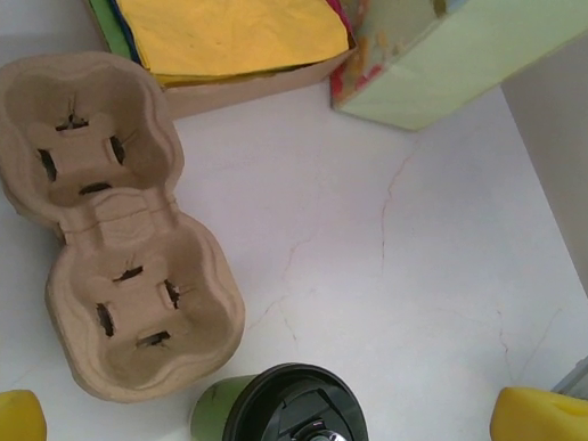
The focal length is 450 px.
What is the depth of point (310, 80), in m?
0.427
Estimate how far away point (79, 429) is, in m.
0.291
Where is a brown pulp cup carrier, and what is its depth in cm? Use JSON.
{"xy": [146, 303], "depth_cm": 30.2}
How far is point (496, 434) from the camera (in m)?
0.093
